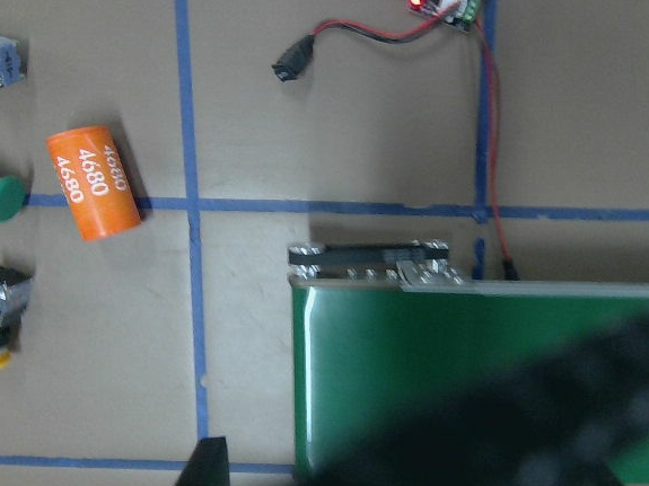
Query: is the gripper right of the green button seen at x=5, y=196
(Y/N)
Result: Y.
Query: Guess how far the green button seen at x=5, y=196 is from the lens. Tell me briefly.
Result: That's 40.6 cm.
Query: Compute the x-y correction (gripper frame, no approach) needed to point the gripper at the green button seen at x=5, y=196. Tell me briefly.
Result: Shift 27.7 cm left and 7.7 cm up.
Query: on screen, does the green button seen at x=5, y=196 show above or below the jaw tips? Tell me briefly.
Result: In the frame, the green button seen at x=5, y=196 is above the jaw tips.
